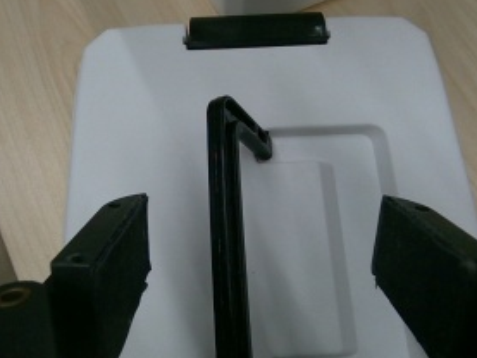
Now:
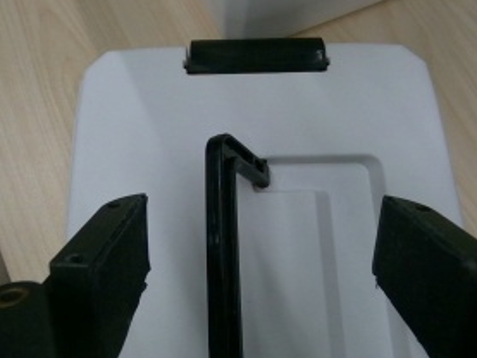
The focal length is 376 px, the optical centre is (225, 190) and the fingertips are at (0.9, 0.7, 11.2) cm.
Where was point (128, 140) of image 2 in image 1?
[128, 116]
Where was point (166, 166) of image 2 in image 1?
[168, 140]
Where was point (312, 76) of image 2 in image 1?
[313, 49]
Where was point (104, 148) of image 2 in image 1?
[104, 125]
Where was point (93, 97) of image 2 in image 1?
[93, 74]
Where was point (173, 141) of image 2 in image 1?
[174, 115]
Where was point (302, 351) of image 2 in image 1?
[309, 322]
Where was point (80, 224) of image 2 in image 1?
[81, 218]
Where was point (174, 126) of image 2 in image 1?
[175, 101]
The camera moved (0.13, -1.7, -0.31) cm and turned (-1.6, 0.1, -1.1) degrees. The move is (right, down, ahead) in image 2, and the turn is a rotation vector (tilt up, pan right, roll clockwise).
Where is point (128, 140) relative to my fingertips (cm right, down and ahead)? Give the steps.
Match in image 1: (128, 116)
Lens distortion: small
With the camera's turn undone = (128, 116) rotated by (1.6, -0.1, 1.1) degrees = (128, 103)
Parallax in y = 103 - 140 = -37 px
Pixels from centre = 103 - 190 = -87 px
Depth = (focal length × move down - pixels from centre × move ahead) / parallax = (376 × (-1.7) - (-87) × (-0.31)) / (-37) = (-639.2 - 26.97) / (-37) = -666.17 / (-37) = 18.0 cm
Right of the camera = (x - centre x) × depth / focal length = (128 - 225) × 18.0 / 376 = -4.6 cm
Down from the camera = (y - centre y) × depth / focal length = (140 - 190) × 18.0 / 376 = -2.4 cm
Offset = (right, down, depth) - fingertips = (-4.6, -2.4, 18.0) - (0.9, 0.7, 11.2) = (-5.5, -3.1, 6.8) cm
Between the fingers? no
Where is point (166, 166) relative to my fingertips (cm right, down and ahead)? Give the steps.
Match in image 1: (168, 140)
Lens distortion: small
With the camera's turn undone = (168, 140) rotated by (1.6, -0.1, 1.1) degrees = (168, 128)
Parallax in y = 128 - 166 = -38 px
Pixels from centre = 128 - 190 = -62 px
Depth = (focal length × move down - pixels from centre × move ahead) / parallax = (376 × (-1.7) - (-62) × (-0.31)) / (-38) = (-639.2 - 19.22) / (-38) = -658.42 / (-38) = 17.3 cm
Right of the camera = (x - centre x) × depth / focal length = (166 - 225) × 17.3 / 376 = -2.7 cm
Down from the camera = (y - centre y) × depth / focal length = (166 - 190) × 17.3 / 376 = -1.1 cm
Offset = (right, down, depth) - fingertips = (-2.7, -1.1, 17.3) - (0.9, 0.7, 11.2) = (-3.6, -1.8, 6.1) cm
Between the fingers? no
